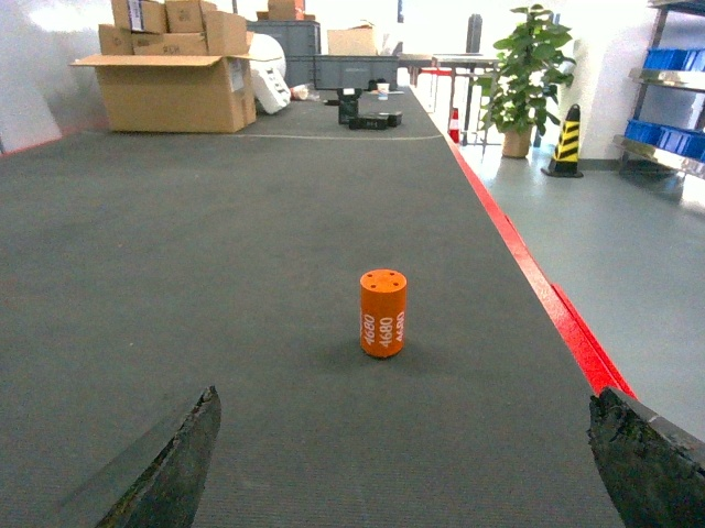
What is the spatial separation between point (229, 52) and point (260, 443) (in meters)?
1.470

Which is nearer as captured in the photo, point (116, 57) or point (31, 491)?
point (31, 491)

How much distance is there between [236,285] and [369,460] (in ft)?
1.061

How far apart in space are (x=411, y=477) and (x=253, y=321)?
255 mm

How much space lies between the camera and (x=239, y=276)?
1.970ft

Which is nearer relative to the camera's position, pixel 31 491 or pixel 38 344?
pixel 31 491

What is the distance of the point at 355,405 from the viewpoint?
1.262 feet

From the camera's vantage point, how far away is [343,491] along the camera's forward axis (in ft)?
1.026

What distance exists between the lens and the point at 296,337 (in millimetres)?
474

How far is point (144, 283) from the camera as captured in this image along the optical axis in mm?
584

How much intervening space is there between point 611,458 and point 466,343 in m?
0.380

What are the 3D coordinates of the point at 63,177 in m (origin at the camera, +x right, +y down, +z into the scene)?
(-0.695, -0.228, 1.039)

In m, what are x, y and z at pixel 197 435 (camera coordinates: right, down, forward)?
(-0.032, 0.032, 0.087)

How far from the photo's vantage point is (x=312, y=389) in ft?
1.317

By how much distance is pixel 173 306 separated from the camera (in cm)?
53.1

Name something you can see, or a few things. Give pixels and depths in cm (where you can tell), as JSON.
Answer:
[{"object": "yellow-and-black striped post", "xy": [567, 142]}, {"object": "red strip", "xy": [551, 309], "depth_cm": 52.7}, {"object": "orange cylinder", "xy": [384, 314], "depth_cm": 41.5}, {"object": "potted plant", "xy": [523, 77]}]

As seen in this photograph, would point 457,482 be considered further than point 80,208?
No

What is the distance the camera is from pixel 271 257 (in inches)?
25.86
